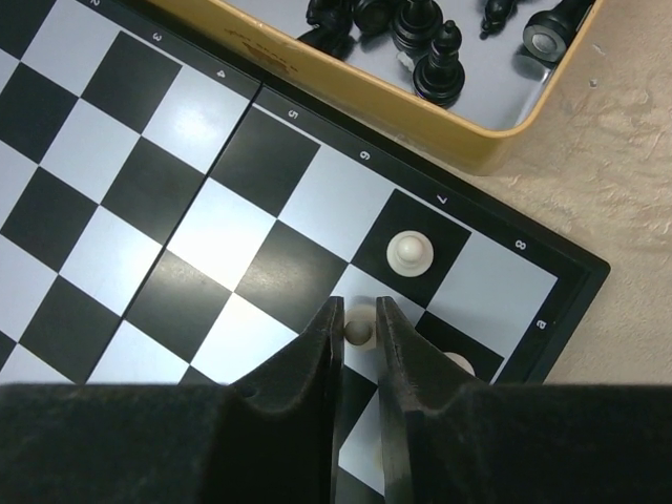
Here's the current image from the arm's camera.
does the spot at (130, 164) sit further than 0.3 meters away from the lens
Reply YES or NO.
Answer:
NO
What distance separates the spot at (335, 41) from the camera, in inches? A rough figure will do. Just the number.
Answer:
7
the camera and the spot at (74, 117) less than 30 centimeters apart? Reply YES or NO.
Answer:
YES
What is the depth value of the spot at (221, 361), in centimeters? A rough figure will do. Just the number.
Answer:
17
